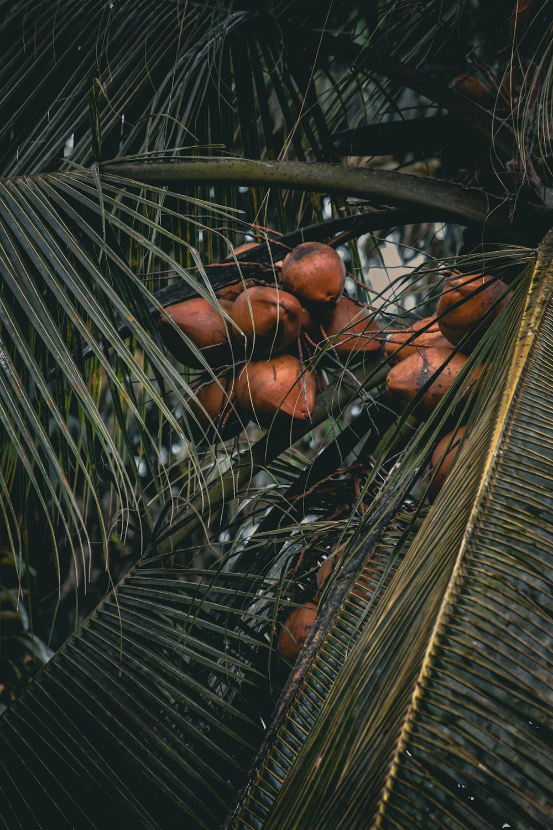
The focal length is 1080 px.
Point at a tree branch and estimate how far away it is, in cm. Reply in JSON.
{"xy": [337, 185], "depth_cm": 244.9}
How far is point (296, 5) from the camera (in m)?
3.16
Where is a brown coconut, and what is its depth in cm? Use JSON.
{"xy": [422, 374], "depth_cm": 248.8}
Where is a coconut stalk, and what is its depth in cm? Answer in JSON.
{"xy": [260, 459], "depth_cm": 296.1}
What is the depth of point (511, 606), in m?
1.67
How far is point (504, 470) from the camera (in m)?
1.82
